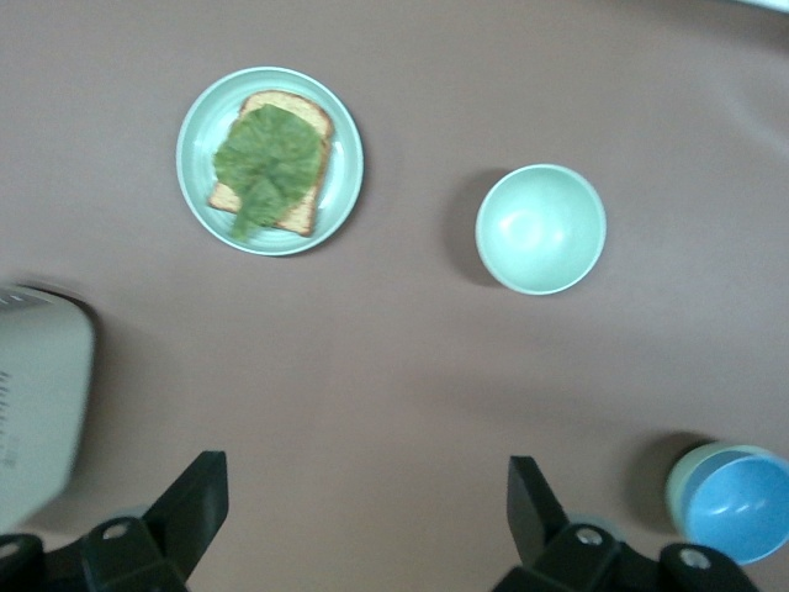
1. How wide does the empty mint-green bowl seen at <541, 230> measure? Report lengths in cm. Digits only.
14.0
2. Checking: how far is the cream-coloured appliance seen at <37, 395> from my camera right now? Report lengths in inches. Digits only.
18.2
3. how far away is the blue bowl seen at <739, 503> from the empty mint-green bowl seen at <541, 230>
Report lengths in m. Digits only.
0.411
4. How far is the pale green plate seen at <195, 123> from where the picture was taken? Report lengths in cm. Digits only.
51.5
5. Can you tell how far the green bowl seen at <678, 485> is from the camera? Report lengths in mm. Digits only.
554
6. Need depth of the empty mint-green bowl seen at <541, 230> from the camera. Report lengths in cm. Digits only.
54.4
